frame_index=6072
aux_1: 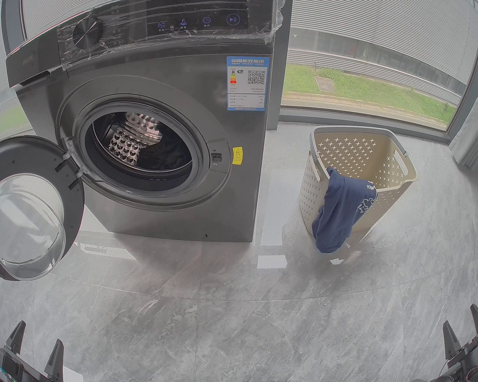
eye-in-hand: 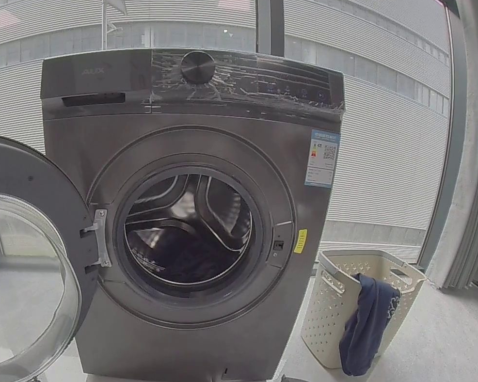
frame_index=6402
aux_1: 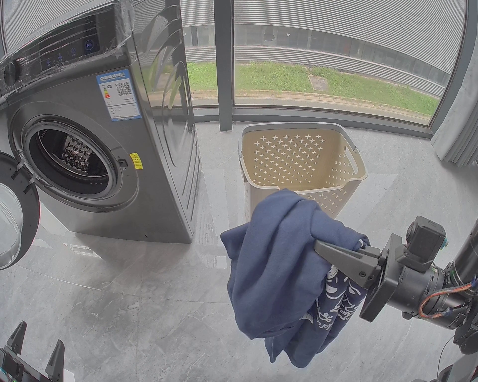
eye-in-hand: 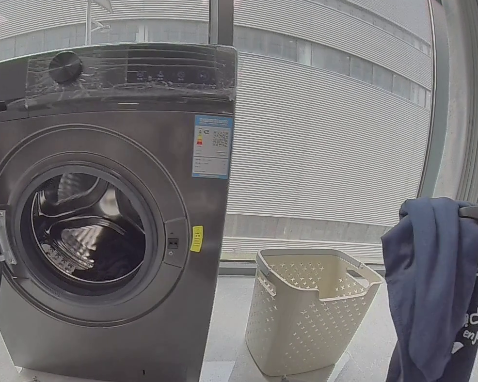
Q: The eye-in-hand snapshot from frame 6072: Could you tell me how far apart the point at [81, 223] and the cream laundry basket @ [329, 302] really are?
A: My estimate is 30.0 inches.
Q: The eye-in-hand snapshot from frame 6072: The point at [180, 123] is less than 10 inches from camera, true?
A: no
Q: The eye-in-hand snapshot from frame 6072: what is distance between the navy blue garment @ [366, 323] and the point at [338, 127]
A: roughly 20.1 inches
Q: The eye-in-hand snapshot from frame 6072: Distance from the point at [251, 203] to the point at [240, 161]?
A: The distance is about 3.3 inches.
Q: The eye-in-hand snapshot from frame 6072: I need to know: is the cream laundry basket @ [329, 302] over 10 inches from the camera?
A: yes
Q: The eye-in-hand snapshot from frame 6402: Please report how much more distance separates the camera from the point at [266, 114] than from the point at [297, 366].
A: The point at [266, 114] is farther by 23.8 inches.
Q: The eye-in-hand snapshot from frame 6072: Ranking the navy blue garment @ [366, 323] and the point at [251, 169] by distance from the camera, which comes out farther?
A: the navy blue garment @ [366, 323]
